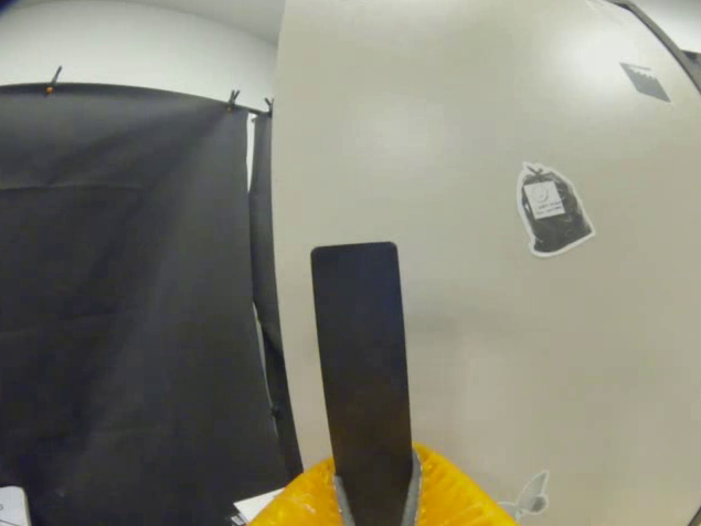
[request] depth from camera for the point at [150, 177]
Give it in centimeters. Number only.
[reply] 88.9
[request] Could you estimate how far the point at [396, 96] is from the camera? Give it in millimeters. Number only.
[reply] 185
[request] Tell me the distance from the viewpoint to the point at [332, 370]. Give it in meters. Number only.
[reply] 0.116
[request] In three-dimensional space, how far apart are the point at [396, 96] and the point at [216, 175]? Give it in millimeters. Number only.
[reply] 957
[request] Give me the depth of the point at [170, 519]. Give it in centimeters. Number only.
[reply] 72.1
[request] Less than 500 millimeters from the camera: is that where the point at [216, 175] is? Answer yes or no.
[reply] no
